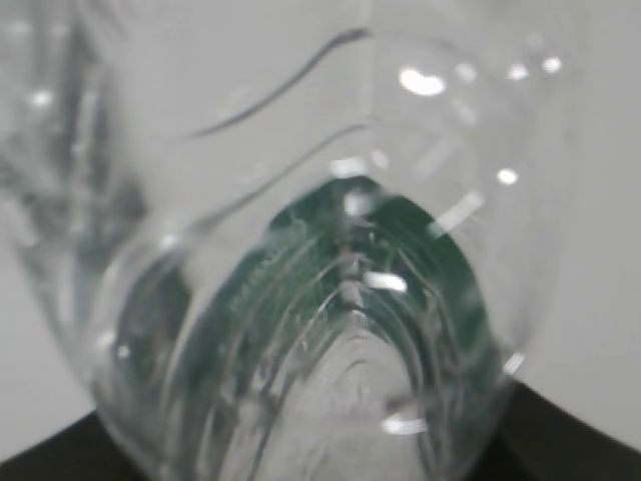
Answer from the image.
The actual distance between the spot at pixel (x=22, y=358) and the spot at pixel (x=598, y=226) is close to 41 cm.
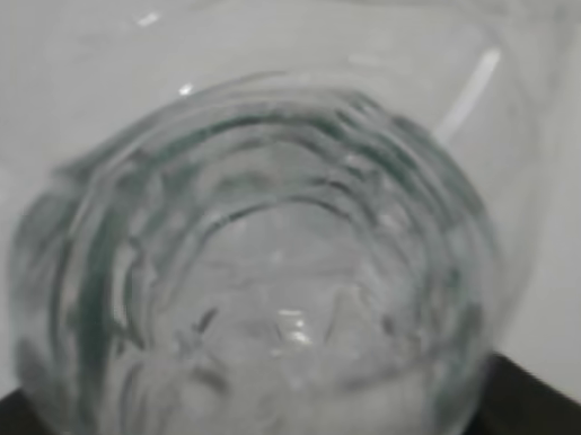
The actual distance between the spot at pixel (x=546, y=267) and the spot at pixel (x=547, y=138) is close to 9 cm.
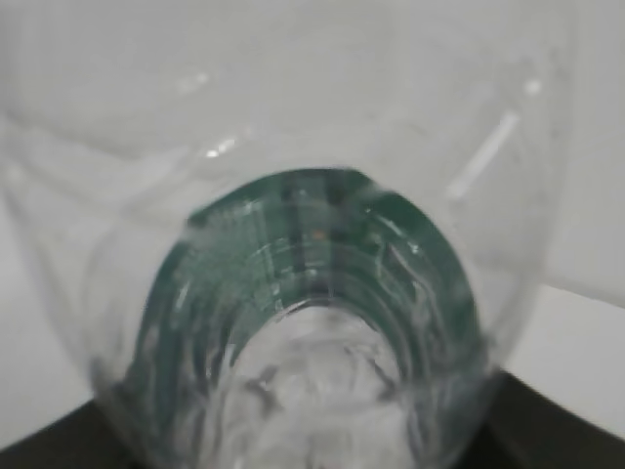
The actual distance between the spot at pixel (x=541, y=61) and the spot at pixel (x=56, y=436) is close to 38 cm.
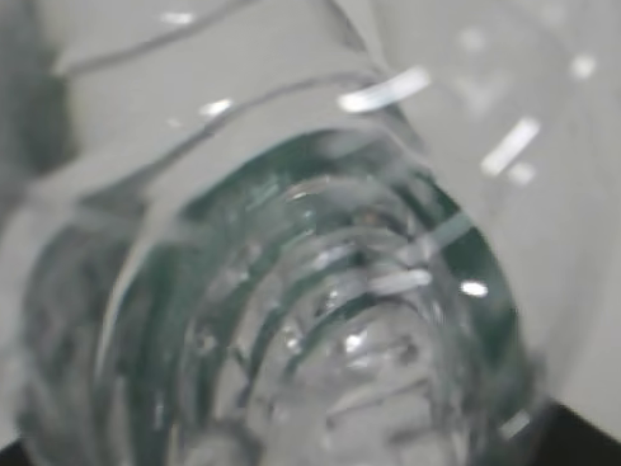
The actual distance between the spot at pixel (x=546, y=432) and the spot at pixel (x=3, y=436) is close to 28 cm.
